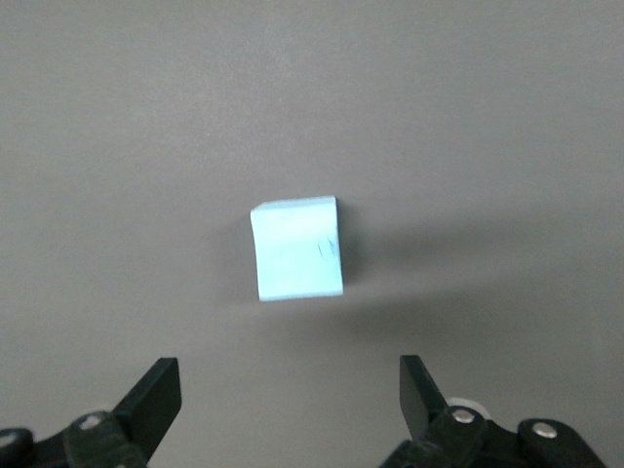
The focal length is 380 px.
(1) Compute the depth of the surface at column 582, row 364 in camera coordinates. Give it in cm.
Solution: ~31.5 cm
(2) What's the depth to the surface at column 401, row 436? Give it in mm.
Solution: ~335 mm
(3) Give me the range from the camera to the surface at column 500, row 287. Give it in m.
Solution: ~0.306 m
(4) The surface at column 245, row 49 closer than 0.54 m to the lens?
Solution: yes
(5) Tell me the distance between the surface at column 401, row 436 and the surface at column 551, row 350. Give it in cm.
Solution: ~14.8 cm
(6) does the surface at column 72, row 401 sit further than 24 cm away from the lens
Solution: yes
